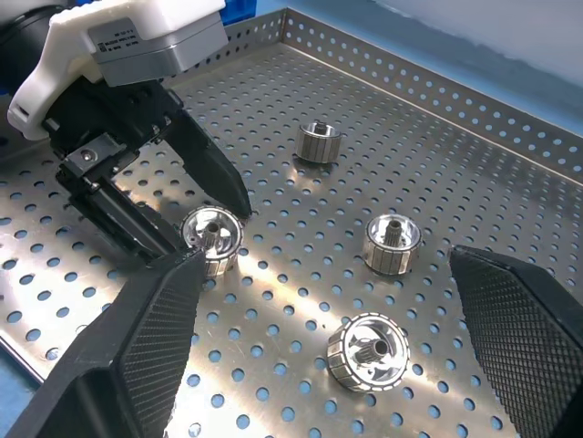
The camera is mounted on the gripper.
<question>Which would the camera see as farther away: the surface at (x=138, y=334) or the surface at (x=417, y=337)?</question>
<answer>the surface at (x=417, y=337)</answer>
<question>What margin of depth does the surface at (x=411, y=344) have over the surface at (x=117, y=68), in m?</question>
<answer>0.099 m</answer>
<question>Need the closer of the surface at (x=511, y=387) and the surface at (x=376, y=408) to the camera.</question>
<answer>the surface at (x=511, y=387)</answer>
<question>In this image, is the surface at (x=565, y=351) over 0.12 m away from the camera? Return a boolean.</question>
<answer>false</answer>
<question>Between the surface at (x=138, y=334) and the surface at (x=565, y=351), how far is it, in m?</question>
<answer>0.076 m</answer>
